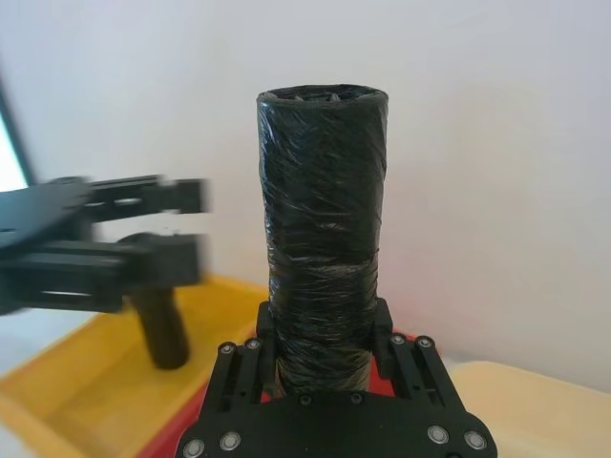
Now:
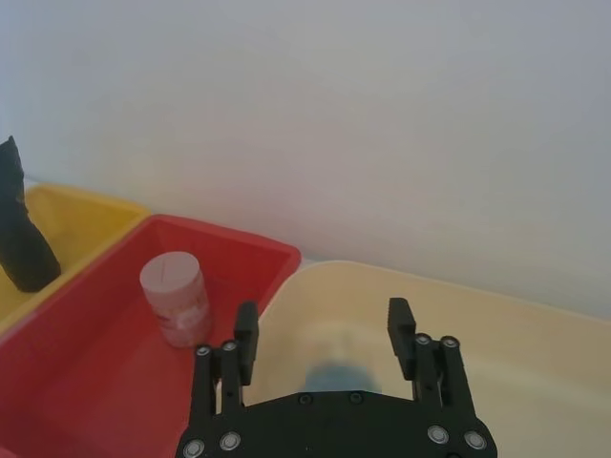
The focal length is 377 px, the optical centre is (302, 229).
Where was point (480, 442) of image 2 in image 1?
on the gripper
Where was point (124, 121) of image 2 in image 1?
hidden
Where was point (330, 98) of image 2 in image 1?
[507, 203]
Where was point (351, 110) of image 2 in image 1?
[530, 215]
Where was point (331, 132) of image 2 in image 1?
[501, 233]
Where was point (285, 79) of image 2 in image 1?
[459, 183]
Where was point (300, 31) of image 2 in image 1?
[487, 143]
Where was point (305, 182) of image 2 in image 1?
[460, 277]
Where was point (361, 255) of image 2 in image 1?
[515, 356]
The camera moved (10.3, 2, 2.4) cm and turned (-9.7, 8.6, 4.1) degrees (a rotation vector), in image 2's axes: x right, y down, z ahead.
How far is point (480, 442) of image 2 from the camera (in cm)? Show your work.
Match in image 1: it moves with the camera, so can't triangulate
Estimated depth ≈ 9.7 cm
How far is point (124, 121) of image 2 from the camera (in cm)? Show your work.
Match in image 1: hidden, so can't triangulate
Estimated depth ≈ 44.0 cm
